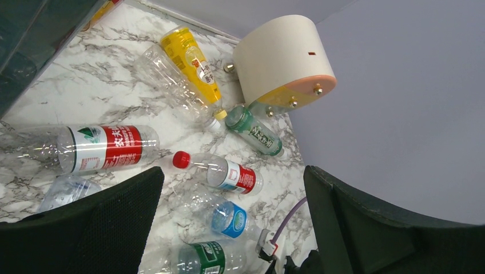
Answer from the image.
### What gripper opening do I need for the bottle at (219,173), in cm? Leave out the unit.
6.5

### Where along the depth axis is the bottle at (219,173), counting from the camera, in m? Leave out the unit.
0.505

